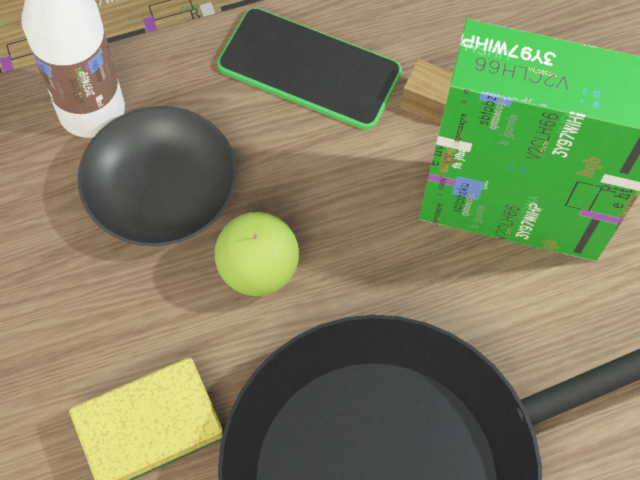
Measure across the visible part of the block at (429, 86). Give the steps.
Physical size ≈ 4.5 cm
Opposite edges: (419, 114), (437, 67)
Size in pixels = √((437 - 419)² + (114 - 67)²) = 50 px
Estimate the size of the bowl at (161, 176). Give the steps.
Physical size ≈ 13.4 cm
Opposite edges: (78, 176), (236, 176)
Size in pixels = 236 - 78 = 158 px
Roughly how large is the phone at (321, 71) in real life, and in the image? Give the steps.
Physical size ≈ 15.7 cm
Opposite edges: (231, 36), (388, 98)
Size in pixels = √((388 - 231)² + (98 - 36)²) = 169 px
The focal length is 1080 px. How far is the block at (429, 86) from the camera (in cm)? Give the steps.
Depth = focal length × physical size / size in pixels = 1080 × 4.5 / 50 = 97.2 cm
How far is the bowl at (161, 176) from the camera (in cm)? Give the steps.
Depth = focal length × physical size / size in pixels = 1080 × 13.4 / 158 = 91.6 cm
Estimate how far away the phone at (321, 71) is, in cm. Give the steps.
Depth = focal length × physical size / size in pixels = 1080 × 15.7 / 169 = 100.3 cm
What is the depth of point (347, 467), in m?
0.837
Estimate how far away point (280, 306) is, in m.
0.895
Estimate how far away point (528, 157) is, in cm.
79.3
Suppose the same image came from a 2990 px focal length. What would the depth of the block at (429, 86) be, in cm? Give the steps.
Depth = focal length × physical size / size in pixels = 2990 × 4.5 / 50 = 269.1 cm
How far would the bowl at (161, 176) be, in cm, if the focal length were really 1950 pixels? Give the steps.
Depth = focal length × physical size / size in pixels = 1950 × 13.4 / 158 = 165.4 cm
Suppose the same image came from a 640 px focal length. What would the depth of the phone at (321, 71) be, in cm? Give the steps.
Depth = focal length × physical size / size in pixels = 640 × 15.7 / 169 = 59.5 cm
